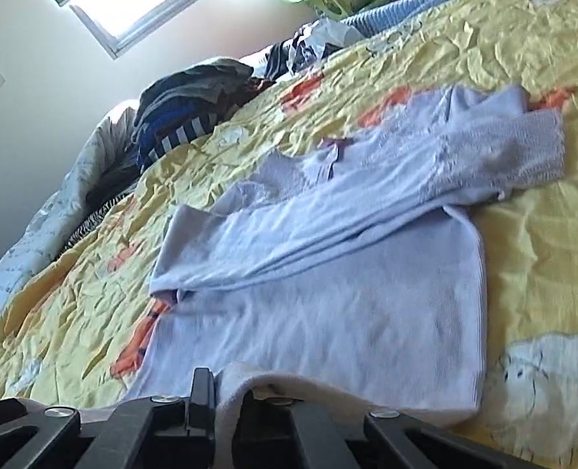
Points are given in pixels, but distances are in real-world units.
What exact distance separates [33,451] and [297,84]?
2.968 feet

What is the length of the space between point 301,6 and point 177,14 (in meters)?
0.628

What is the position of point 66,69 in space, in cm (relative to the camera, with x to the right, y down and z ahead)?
(-104.9, -82.4, 209.3)

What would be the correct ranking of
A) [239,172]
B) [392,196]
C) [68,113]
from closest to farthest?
[392,196], [239,172], [68,113]

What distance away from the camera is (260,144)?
718mm

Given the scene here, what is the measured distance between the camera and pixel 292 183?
512 mm

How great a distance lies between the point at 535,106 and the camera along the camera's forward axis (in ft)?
1.143

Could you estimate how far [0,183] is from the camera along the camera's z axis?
2.045 m

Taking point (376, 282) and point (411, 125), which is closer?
point (376, 282)

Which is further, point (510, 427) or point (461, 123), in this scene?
point (461, 123)

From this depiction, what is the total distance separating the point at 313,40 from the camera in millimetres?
999

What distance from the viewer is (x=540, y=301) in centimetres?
21.6

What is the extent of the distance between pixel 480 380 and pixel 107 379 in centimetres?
34.4

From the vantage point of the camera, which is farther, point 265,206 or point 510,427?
point 265,206

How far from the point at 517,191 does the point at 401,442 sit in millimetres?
249

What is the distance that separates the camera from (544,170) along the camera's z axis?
27.5 cm

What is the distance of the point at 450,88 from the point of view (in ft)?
1.414

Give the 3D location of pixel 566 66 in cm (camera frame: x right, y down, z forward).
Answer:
(25.0, -14.9, 36.3)

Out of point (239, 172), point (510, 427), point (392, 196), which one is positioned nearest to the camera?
point (510, 427)

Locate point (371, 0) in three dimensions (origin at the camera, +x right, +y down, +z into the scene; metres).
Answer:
(0.438, -1.148, 2.195)

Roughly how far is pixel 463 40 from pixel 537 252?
420mm

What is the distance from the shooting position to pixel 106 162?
1346mm

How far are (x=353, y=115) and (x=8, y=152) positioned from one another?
204.8 cm
